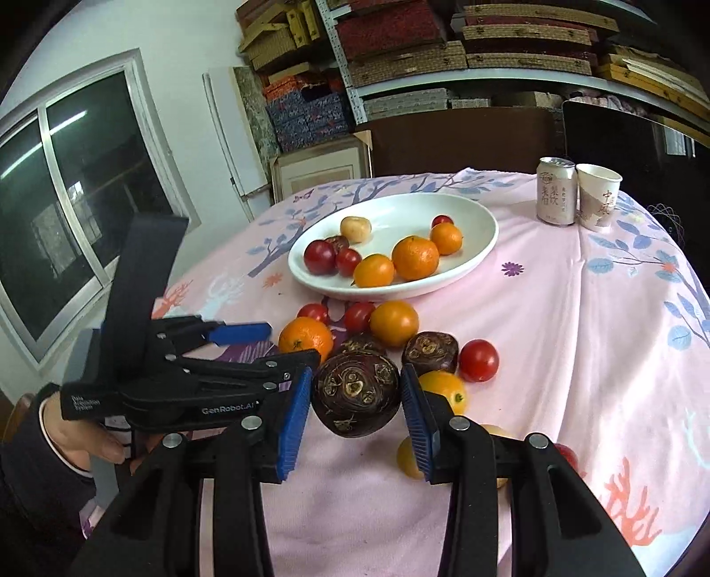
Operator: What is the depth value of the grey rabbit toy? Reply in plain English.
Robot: I don't see the grey rabbit toy anywhere in the frame.
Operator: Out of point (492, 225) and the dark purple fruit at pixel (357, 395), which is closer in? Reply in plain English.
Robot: That would be the dark purple fruit at pixel (357, 395).
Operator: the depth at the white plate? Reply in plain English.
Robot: About 26.1 centimetres.
